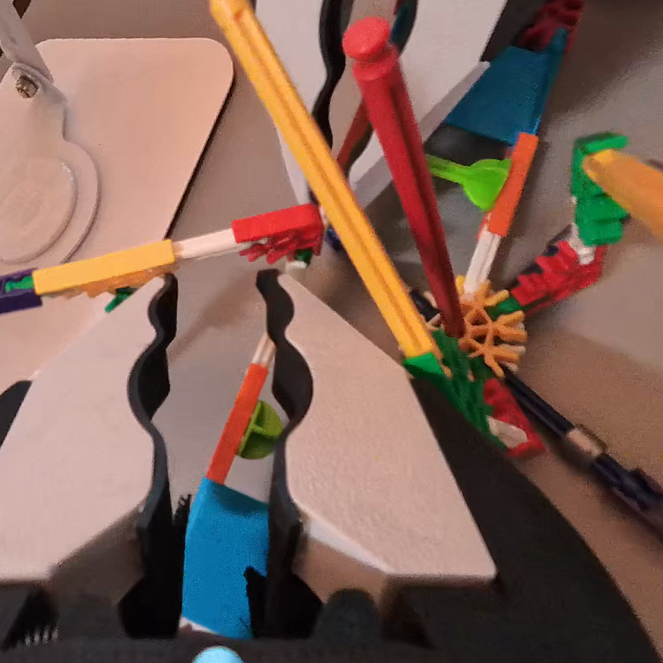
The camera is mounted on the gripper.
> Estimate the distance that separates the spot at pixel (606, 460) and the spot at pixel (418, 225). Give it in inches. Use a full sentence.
The segment joining the spot at pixel (606, 460) and the spot at pixel (418, 225) has a length of 3.6 inches.
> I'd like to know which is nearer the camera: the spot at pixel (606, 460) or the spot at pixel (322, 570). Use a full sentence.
From the camera's viewpoint, the closer of the spot at pixel (606, 460) and the spot at pixel (322, 570) is the spot at pixel (322, 570).
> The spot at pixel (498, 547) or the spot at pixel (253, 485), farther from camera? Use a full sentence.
Of the spot at pixel (498, 547) and the spot at pixel (253, 485), the camera is farther from the spot at pixel (253, 485).
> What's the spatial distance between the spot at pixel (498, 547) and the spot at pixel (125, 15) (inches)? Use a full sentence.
The segment joining the spot at pixel (498, 547) and the spot at pixel (125, 15) has a length of 13.0 inches.
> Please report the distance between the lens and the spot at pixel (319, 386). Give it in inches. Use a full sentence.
Relative to the camera, the spot at pixel (319, 386) sits at a depth of 3.7 inches.
